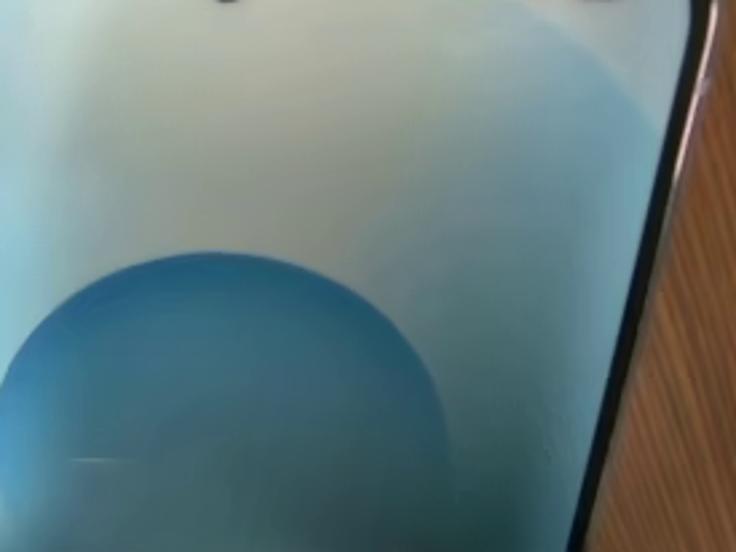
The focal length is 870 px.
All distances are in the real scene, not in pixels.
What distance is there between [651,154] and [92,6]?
0.143 ft

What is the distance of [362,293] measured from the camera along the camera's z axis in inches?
2.86

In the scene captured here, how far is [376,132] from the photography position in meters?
0.068

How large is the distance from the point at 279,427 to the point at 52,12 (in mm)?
38

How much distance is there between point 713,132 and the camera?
158 mm

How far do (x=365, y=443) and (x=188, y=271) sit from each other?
0.072 feet

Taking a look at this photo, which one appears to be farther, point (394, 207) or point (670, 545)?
point (670, 545)

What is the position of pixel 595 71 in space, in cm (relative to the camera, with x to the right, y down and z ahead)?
(1.6, -1.5, 6.8)

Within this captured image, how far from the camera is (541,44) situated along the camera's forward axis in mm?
67

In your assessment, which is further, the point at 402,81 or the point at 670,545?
the point at 670,545

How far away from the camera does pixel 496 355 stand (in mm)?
76

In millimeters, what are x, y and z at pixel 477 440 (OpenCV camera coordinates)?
(9, 15, 78)

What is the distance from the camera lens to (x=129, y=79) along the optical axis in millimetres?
64

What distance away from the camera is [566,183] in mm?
71

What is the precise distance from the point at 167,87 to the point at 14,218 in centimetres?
1.6

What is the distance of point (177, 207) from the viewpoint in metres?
0.068

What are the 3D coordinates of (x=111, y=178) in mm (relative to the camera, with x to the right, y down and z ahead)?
(-20, -8, 66)

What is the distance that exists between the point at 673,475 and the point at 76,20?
175mm

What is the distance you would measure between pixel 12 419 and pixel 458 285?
0.040 meters

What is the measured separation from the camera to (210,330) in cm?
7.2

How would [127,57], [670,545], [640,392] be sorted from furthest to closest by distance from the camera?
[670,545]
[640,392]
[127,57]

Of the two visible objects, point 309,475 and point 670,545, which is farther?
point 670,545

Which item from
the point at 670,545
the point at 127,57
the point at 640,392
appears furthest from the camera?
the point at 670,545
